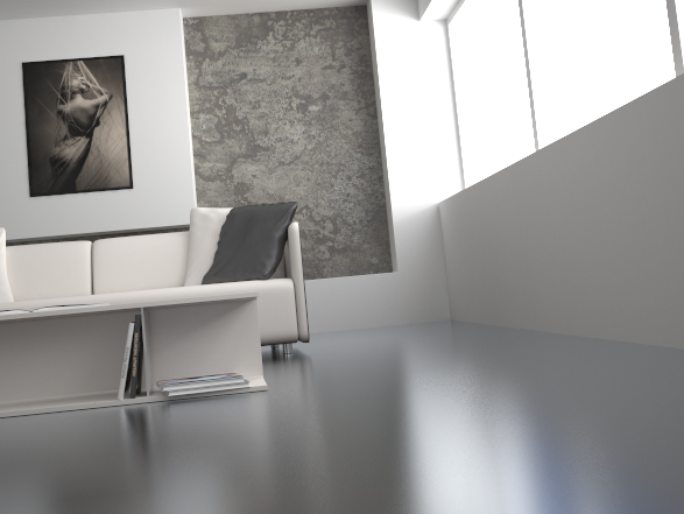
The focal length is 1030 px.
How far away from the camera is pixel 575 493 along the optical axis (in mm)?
1404

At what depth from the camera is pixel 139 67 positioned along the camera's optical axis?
7531mm

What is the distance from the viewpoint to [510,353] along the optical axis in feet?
12.8

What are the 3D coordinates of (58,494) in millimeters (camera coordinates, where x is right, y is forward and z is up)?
(-476, 1759, -398)

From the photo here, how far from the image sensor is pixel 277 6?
25.5 ft

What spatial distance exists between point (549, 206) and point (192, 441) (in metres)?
2.90

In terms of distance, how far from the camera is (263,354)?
5.34 m

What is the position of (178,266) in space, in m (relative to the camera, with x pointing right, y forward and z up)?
(-0.90, 5.69, -0.05)

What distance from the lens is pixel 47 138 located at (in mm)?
7453

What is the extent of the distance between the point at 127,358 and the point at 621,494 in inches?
85.4

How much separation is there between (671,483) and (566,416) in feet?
2.34

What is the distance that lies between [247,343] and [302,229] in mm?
4291

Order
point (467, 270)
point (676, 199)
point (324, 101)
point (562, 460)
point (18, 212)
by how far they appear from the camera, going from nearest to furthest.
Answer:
1. point (562, 460)
2. point (676, 199)
3. point (467, 270)
4. point (18, 212)
5. point (324, 101)

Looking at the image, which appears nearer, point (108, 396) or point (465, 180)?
point (108, 396)

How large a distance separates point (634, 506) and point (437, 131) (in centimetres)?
652

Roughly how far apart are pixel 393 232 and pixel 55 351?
14.4 ft

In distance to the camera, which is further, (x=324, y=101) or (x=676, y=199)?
(x=324, y=101)

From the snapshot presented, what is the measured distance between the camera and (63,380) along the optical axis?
3.52 meters

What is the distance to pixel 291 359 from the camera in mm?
4761

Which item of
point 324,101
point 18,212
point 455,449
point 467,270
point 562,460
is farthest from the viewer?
point 324,101

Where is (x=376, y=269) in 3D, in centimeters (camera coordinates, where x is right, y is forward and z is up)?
(27, 789, -9)

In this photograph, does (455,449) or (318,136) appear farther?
(318,136)

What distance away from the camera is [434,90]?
303 inches
